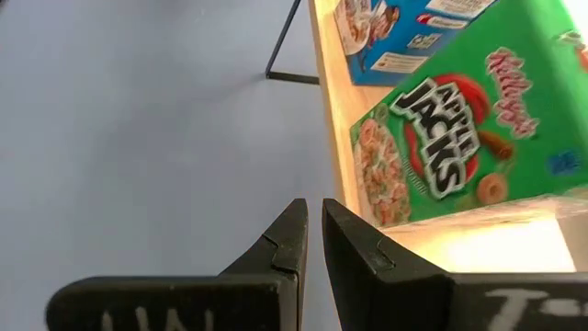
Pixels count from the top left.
**distance camera the spot at pixel (109, 155)
Measure in centimetres.**
29.2 cm

**Give me the range from the camera to the spot at pixel (105, 24). Measure in centimetres.**
33.6 cm

**How far from the camera would you say the spot at pixel (218, 230) is in centimetres?**
30.2 cm

**Which is further off, the spot at pixel (327, 161) or the spot at pixel (479, 159)?**
The spot at pixel (327, 161)

